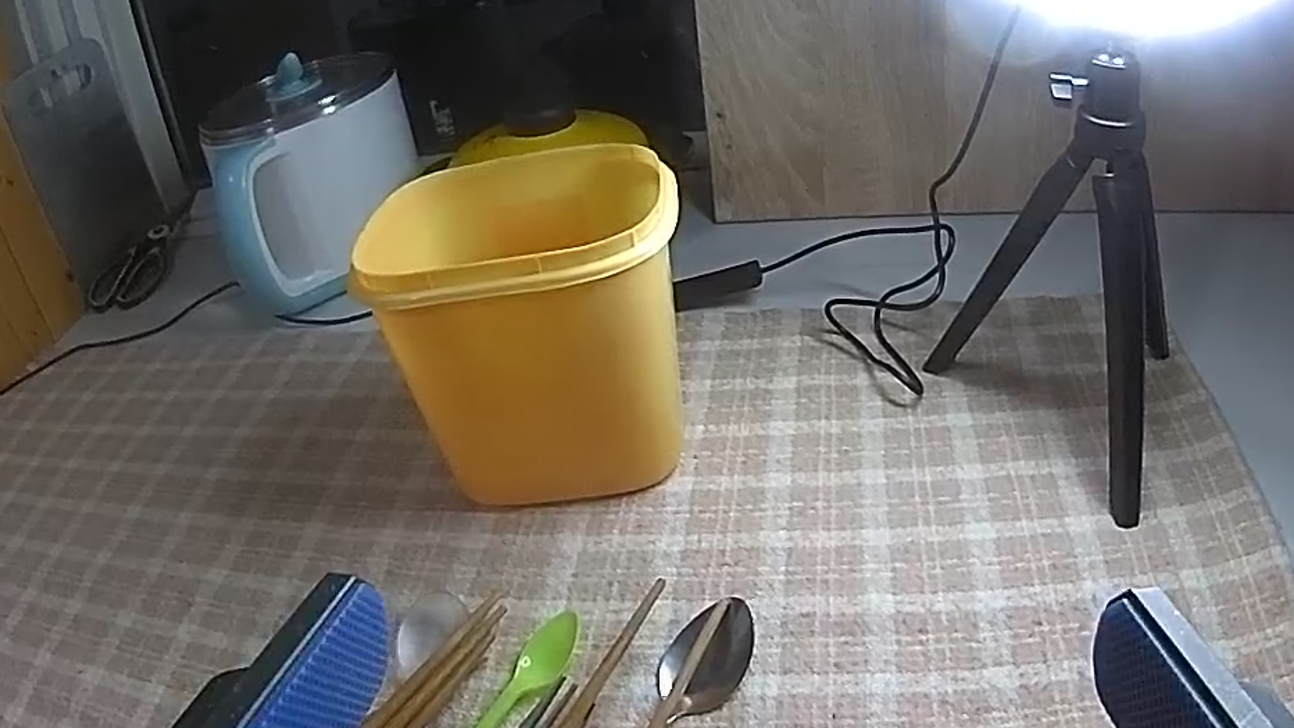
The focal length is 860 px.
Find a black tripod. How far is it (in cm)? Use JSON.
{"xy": [1110, 96], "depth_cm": 33.1}
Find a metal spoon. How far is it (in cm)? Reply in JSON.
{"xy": [724, 662], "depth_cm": 32.5}
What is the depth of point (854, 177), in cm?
62.6
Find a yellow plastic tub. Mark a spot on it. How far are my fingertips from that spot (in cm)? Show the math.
Where the fingertips would meet: at (742, 567), depth ≈ 12.9 cm
Yellow plastic tub: at (515, 285), depth ≈ 32.6 cm
Ahead = object depth - fingertip depth = 32.6 - 12.9 = 19.7 cm
Right of the fingertips ≈ -8.7 cm
Down from the fingertips ≈ -5.5 cm
Total distance = √(ahead² + right² + down²) = √(19.7² + (-8.7)² + (-5.5)²) = 22.2 cm
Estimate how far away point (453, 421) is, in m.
0.377
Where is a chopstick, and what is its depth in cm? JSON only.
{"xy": [576, 712], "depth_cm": 31.0}
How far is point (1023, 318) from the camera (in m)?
0.507
